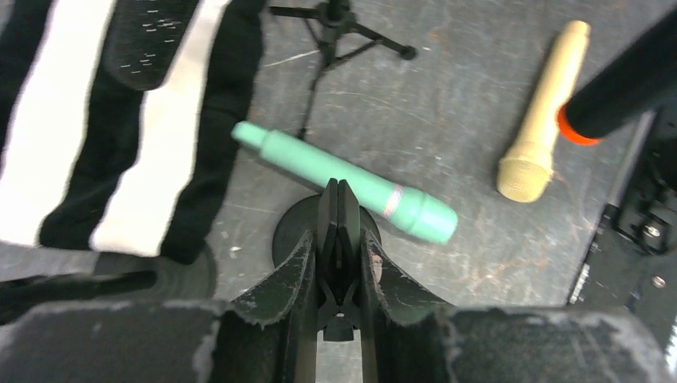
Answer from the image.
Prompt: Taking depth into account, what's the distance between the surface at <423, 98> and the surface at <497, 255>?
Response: About 19.1cm.

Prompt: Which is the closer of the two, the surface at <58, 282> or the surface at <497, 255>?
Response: The surface at <58, 282> is in front.

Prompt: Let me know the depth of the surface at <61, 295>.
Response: It's about 19.3cm away.

